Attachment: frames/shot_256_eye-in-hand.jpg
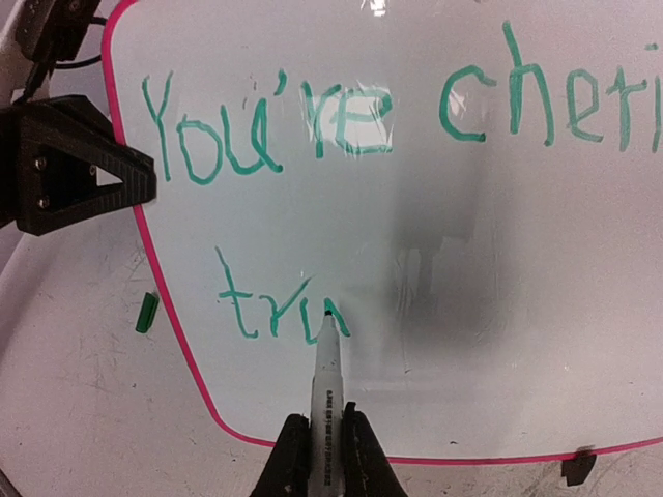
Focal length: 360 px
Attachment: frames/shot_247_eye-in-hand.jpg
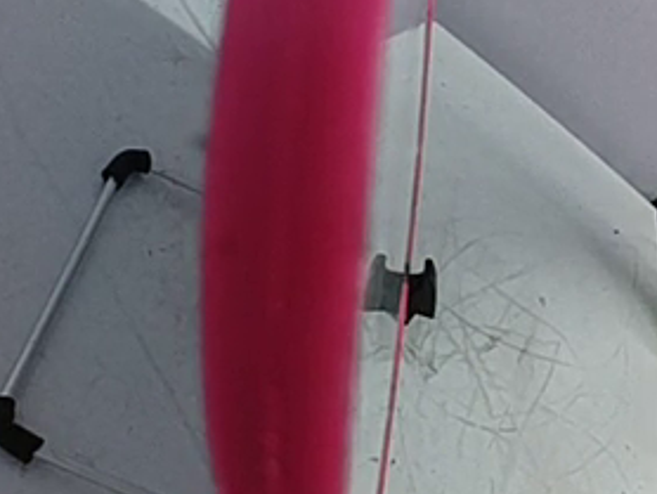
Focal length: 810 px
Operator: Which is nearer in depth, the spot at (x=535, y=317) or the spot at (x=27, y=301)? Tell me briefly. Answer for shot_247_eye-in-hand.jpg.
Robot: The spot at (x=27, y=301) is the nearer one.
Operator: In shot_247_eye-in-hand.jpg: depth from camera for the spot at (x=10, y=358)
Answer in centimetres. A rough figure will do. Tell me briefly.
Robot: Depth: 28 cm.
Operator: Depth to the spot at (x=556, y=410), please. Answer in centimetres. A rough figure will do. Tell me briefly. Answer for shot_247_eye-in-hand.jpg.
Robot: I'd estimate 44 cm.
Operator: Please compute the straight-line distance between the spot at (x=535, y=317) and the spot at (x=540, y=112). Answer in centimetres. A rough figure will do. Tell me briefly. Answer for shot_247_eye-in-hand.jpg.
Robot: Approximately 24 cm.
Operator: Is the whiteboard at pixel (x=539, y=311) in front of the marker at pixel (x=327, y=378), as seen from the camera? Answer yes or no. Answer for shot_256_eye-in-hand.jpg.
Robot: no
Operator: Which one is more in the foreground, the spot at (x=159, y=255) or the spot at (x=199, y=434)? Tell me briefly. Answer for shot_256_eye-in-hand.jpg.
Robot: The spot at (x=159, y=255), it seems.
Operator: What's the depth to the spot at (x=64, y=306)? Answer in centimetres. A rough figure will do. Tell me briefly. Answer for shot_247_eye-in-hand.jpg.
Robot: Close to 31 cm.
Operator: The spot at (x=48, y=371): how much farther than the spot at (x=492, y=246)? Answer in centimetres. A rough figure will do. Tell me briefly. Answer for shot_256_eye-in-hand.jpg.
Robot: 20 cm farther.
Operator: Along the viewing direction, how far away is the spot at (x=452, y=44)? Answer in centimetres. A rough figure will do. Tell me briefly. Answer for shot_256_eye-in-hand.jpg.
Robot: Looks like 10 cm.
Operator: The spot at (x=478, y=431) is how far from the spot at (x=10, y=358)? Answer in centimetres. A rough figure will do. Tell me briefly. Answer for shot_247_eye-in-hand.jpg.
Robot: Around 23 cm.
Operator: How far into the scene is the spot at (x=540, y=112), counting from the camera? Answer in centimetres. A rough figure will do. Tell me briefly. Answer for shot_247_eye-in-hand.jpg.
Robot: I'd say 65 cm.
